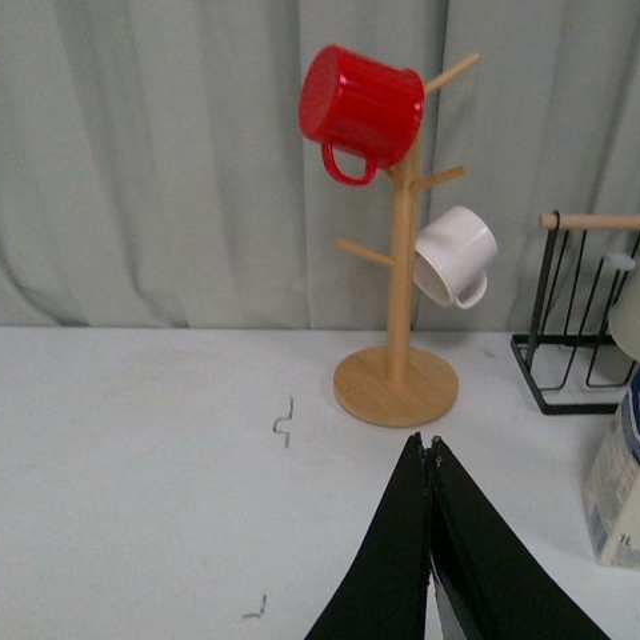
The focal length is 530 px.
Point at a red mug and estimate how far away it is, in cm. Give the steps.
Position in the image: (362, 106)
Edge pixels: (300, 101), (414, 138)
Apparent size = √((414 − 300)² + (138 − 101)²) = 120 px
Real size ≈ 8.8 cm
Distance = focal length × real size ÷ apparent size = 530 × 8.8 ÷ 120 = 38.9 cm
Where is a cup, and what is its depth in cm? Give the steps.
Position in the image: (456, 246)
Edge pixels: (423, 291), (487, 227)
Apparent size = √((487 − 423)² + (291 − 227)²) = 91 px
Real size ≈ 8.5 cm
Distance = focal length × real size ÷ apparent size = 530 × 8.5 ÷ 91 = 49.5 cm
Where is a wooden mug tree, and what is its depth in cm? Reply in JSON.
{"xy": [395, 383], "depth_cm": 53.0}
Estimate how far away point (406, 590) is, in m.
0.063
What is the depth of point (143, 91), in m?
0.463
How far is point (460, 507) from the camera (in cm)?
7.8
